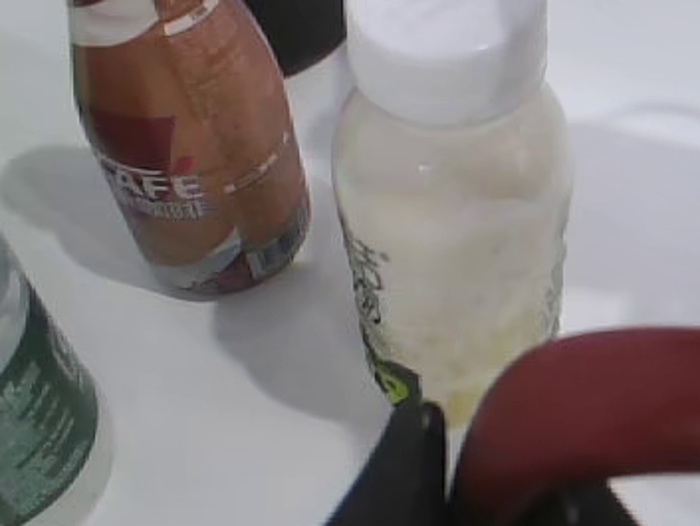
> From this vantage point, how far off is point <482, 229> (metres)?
0.203 m
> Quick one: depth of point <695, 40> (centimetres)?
36.9 cm
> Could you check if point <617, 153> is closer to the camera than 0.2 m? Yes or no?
No
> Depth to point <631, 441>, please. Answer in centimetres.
8.5 cm
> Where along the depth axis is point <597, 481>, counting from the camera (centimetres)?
8.7 cm
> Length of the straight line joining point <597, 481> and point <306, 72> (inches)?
12.6 in
